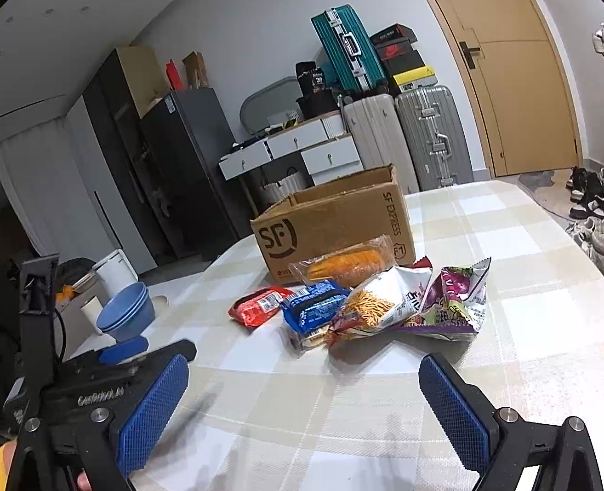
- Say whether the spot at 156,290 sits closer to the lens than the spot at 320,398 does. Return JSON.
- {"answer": false}
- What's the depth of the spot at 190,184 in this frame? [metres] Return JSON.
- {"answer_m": 2.32}
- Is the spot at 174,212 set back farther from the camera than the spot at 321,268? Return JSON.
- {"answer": true}
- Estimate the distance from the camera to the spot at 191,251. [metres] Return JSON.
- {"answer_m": 2.82}
